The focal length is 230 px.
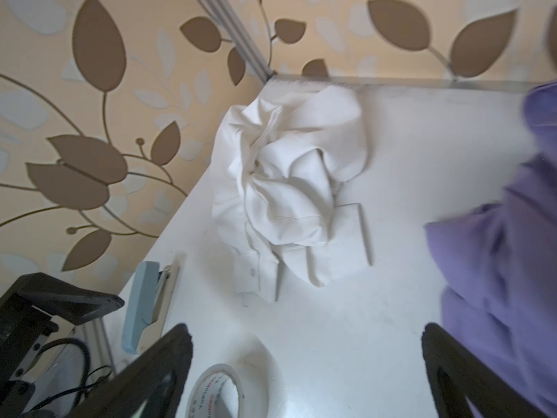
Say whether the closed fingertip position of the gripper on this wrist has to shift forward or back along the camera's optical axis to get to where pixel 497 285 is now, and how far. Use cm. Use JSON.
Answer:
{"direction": "forward", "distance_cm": 8.5}

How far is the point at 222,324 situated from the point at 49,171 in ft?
1.59

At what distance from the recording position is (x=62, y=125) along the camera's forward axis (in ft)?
1.73

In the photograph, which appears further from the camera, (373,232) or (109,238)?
(109,238)

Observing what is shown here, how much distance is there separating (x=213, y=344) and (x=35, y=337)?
7.79 inches

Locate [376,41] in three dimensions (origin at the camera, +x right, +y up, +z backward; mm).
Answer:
(167, 264, -372)

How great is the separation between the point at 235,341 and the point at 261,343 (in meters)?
0.05

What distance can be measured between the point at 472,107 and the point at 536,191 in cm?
15.6

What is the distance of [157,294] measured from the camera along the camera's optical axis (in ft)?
1.62

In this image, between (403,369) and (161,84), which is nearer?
(403,369)

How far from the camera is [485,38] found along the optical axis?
0.880ft

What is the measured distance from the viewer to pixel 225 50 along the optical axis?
0.65 m

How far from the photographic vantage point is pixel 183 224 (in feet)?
1.80

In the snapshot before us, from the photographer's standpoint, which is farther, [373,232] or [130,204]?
[130,204]

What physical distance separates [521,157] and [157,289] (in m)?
0.61

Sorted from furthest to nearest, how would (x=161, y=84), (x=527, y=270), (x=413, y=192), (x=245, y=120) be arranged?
(x=161, y=84)
(x=245, y=120)
(x=413, y=192)
(x=527, y=270)

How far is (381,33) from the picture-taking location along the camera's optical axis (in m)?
0.36

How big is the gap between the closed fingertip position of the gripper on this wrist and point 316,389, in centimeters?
23.2

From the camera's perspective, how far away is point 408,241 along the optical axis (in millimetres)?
272

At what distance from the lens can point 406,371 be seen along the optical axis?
0.749 feet

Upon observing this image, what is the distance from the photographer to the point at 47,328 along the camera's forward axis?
0.891 ft

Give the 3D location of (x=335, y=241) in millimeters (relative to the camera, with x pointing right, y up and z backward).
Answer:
(83, -43, -328)

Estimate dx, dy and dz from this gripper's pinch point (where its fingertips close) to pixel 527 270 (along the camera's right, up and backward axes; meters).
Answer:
(0.190, 0.002, -0.072)

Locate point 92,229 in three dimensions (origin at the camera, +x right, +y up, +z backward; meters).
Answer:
(-0.450, -0.045, -0.632)

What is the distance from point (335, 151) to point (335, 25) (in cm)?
23.8

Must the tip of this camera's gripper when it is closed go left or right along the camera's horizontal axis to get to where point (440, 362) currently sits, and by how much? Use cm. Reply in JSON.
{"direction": "right", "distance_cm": 4.6}

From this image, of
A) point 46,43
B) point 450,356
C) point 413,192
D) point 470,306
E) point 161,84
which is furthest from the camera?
point 161,84
